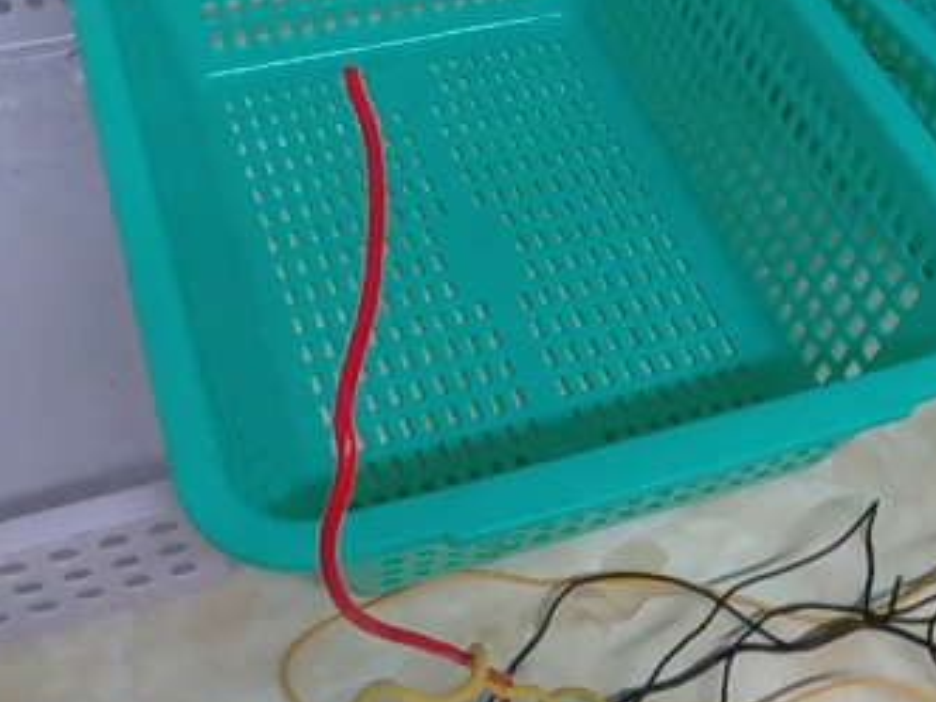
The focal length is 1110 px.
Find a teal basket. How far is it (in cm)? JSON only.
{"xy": [689, 252], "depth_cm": 47.3}
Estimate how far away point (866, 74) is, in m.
0.387
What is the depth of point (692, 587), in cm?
39.3
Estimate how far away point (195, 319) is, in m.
0.326
